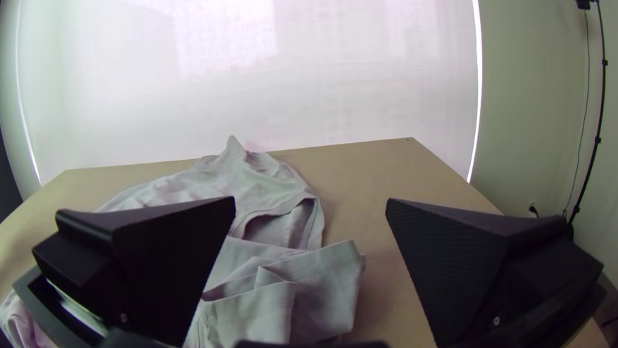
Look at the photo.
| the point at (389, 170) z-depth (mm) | 425 |
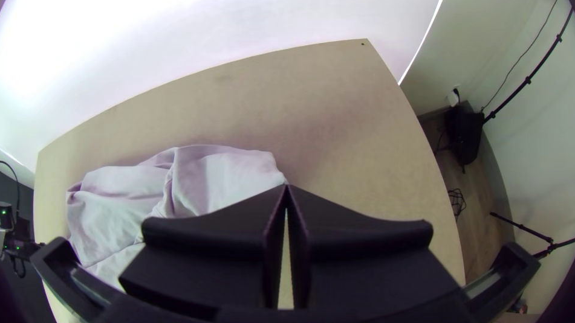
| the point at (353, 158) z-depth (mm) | 293 |
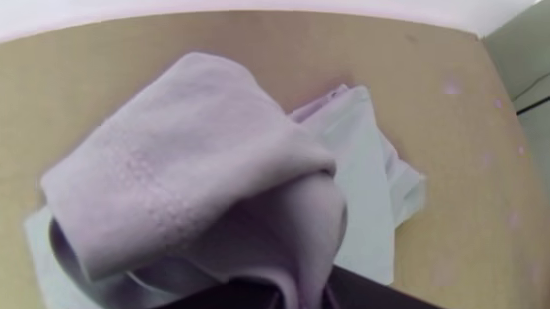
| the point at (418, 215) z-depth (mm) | 402 |
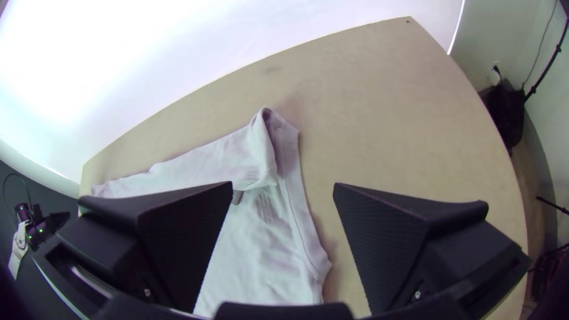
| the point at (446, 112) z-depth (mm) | 217 |
